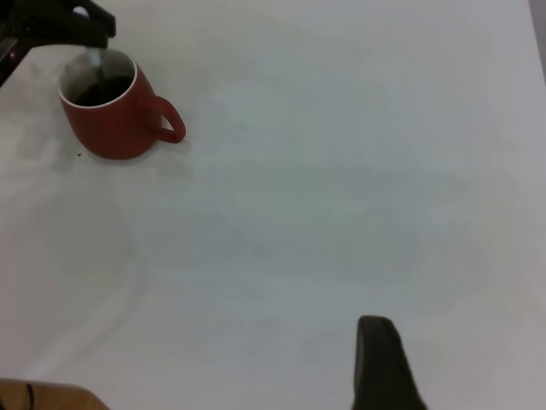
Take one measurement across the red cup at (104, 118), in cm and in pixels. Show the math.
Physical size ~ 10.0 cm
Opposite edges: (80, 140), (148, 81)
Apparent size = sqrt((148 - 80)**2 + (140 - 81)**2) = 90 px
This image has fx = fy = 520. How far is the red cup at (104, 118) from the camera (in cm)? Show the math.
Depth = focal length * physical size / apparent size = 520 * 10.0 / 90 = 57.8 cm
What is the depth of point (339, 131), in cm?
58.6
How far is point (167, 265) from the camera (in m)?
0.517
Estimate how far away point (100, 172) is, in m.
0.577
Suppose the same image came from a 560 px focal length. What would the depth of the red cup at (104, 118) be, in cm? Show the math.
Depth = focal length * physical size / apparent size = 560 * 10.0 / 90 = 62.2 cm
